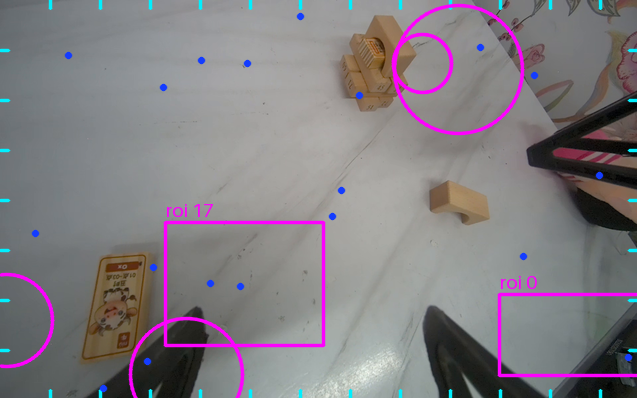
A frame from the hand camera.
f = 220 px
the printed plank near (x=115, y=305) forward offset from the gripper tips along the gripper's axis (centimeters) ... 3.9
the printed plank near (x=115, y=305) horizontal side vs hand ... left
